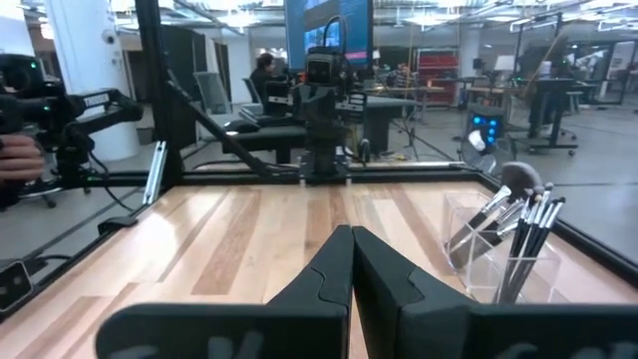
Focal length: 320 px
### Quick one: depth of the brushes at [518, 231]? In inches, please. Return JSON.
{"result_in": 14.0}

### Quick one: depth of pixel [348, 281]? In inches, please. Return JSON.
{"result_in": 2.7}

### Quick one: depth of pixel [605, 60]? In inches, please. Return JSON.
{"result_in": 141.9}

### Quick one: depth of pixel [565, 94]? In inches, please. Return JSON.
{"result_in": 146.0}

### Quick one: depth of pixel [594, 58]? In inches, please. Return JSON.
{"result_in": 142.6}

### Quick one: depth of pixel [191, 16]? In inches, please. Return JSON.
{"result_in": 150.9}

